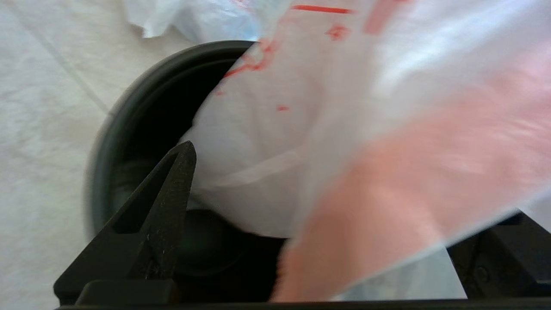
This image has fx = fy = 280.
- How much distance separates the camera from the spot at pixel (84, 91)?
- 41.3 cm
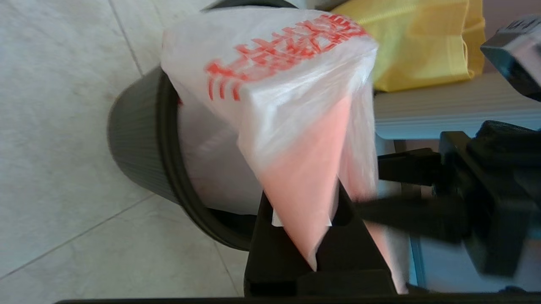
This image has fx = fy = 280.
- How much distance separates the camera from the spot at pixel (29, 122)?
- 34.4 cm
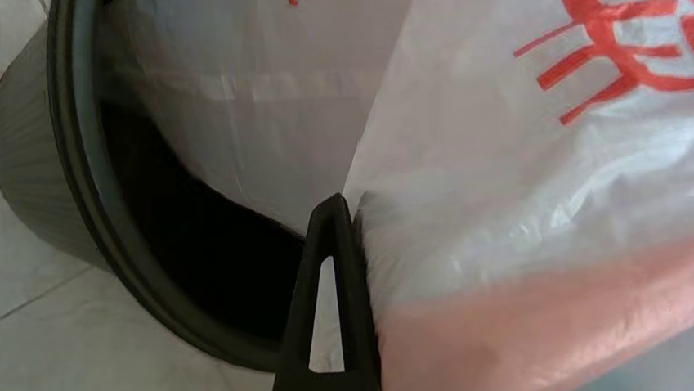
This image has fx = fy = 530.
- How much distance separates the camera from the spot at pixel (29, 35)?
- 38.7 cm
